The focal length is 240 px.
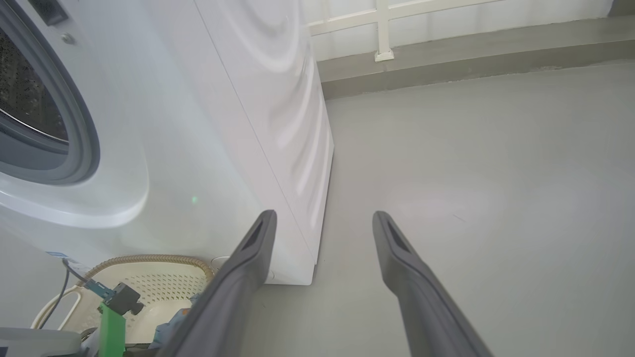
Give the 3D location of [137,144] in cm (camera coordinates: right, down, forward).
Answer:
(-18.8, -5.5, 25.0)

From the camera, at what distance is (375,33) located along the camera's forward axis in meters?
0.988

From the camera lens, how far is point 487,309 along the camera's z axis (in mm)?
375

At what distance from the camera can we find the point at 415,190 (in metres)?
0.583

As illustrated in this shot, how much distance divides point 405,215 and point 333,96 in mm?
673

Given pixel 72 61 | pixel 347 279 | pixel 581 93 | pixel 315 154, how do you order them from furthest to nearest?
pixel 581 93
pixel 315 154
pixel 347 279
pixel 72 61

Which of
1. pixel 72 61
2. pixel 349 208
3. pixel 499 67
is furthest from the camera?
pixel 499 67

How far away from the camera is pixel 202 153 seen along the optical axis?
238 millimetres

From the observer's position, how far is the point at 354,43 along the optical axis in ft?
3.387

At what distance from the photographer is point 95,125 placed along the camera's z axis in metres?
0.257

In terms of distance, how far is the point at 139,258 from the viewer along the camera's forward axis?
1.400 feet

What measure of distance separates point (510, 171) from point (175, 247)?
0.707 meters

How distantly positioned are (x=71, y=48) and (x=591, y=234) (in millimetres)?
753

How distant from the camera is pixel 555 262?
39.5cm

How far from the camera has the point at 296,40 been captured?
17.51 inches

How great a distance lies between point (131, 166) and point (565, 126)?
94.2 centimetres

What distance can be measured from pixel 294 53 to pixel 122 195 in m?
0.356

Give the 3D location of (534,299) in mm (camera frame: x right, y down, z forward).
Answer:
(336, 158, 367)

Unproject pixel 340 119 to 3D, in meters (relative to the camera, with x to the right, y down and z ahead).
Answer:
(0.085, -0.293, 0.912)

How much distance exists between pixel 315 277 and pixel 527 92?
2.867 ft

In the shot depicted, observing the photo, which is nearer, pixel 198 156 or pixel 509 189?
pixel 198 156

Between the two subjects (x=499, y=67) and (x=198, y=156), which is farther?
(x=499, y=67)
